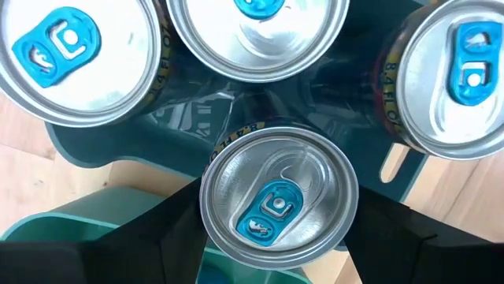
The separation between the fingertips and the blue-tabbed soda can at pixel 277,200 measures 0.03 m.
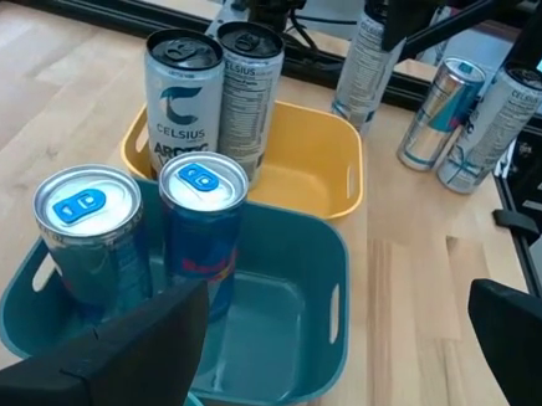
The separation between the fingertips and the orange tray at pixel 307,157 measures 0.36 m.
